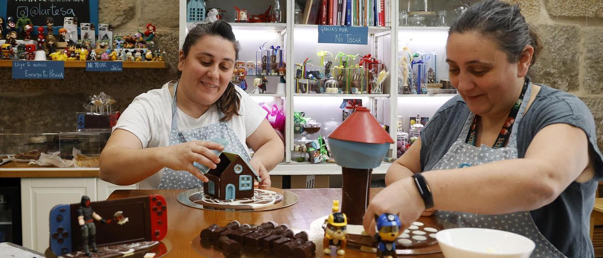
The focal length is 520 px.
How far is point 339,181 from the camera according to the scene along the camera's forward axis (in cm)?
355

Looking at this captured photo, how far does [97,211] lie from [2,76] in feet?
9.11

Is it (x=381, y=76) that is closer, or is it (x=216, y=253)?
(x=216, y=253)

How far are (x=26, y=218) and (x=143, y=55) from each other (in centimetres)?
117

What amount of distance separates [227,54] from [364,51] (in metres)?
1.78

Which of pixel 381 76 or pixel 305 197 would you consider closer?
pixel 305 197

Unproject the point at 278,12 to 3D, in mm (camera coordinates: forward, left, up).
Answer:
(3291, 144, 734)

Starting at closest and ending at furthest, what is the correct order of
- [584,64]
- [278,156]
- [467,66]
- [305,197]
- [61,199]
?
1. [467,66]
2. [305,197]
3. [278,156]
4. [61,199]
5. [584,64]

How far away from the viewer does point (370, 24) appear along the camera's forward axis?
11.1 feet

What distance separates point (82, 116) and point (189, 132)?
1.30 metres

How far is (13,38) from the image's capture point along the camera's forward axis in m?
3.22

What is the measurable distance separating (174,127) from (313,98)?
1663 millimetres

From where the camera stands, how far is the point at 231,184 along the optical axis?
1.67 meters

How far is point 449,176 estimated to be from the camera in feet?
3.56

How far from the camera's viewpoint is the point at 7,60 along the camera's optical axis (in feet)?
10.3

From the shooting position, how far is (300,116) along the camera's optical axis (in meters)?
3.45

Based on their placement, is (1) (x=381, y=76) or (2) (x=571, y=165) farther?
(1) (x=381, y=76)

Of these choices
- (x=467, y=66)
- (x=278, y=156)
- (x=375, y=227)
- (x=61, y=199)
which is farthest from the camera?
(x=61, y=199)

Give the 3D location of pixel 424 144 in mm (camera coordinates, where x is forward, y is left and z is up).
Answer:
(1741, -410, -51)

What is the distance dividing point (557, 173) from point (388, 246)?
0.41 meters

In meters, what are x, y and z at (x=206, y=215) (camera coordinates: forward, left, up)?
(1.49, 0.27, -0.25)

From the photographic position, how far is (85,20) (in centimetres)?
341

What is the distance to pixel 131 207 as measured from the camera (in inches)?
46.6
